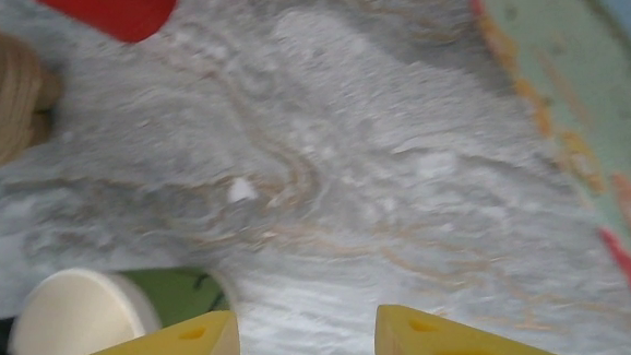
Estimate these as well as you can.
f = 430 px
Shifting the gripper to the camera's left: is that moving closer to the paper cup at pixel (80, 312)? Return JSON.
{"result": "yes"}
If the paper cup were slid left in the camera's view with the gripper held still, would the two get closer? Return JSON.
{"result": "no"}
